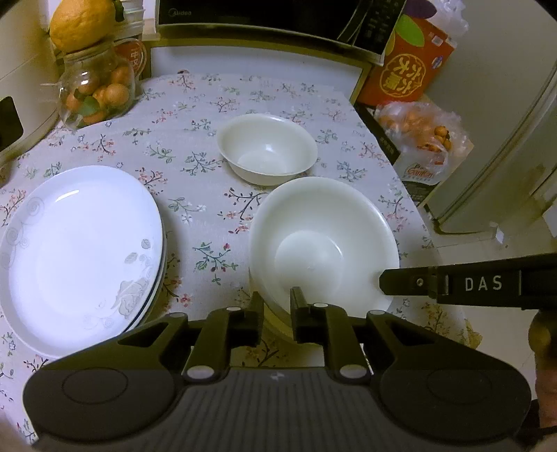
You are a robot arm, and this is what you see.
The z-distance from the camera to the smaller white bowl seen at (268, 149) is 32.4 cm.
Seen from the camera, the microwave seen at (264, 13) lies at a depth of 32.1 cm.
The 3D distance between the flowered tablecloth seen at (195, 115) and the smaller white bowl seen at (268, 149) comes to 13.1 cm.
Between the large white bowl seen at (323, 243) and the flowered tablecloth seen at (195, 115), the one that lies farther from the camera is the flowered tablecloth.
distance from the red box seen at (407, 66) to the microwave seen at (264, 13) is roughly 48.7 cm
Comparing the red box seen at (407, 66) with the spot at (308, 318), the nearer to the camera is the spot at (308, 318).
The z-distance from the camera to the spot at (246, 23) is 33.4 cm.
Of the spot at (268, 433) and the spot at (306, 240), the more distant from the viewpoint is the spot at (306, 240).
